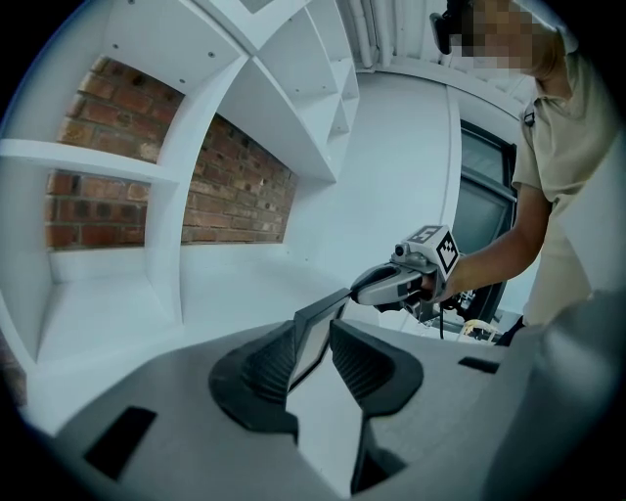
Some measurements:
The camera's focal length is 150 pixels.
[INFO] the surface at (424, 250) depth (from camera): 202 millimetres.
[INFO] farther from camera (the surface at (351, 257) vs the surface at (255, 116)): The surface at (351, 257).
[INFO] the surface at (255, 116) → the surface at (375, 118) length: 937 millimetres.
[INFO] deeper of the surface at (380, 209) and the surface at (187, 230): The surface at (380, 209).
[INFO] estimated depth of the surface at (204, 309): 270 millimetres.
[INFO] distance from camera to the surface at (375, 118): 803 millimetres.
